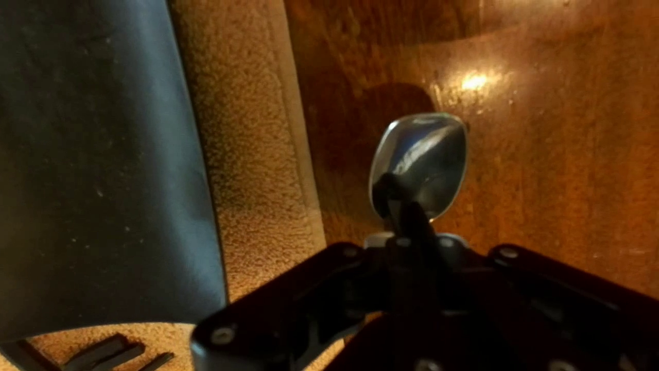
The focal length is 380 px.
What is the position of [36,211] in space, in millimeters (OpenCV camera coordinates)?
(-109, 9, 140)

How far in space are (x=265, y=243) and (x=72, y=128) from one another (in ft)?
0.29

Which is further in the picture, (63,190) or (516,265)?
(63,190)

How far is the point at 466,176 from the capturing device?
169mm

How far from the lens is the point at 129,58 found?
12.3 cm

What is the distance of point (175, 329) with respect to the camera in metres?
0.20

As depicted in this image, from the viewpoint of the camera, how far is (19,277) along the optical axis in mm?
143

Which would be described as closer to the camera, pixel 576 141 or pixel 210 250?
pixel 210 250

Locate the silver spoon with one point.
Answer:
[432,159]

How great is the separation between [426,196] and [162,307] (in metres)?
0.11

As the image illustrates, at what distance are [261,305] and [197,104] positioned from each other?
0.285 feet

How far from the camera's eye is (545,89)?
15.1 centimetres

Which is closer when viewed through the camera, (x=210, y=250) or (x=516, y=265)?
(x=516, y=265)

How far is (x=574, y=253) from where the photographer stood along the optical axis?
0.629ft

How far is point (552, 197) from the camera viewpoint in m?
0.17

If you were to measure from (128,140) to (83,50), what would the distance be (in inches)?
1.25

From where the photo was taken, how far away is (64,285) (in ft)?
0.48

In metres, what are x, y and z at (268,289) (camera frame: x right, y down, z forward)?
(-0.017, 0.028, 0.101)
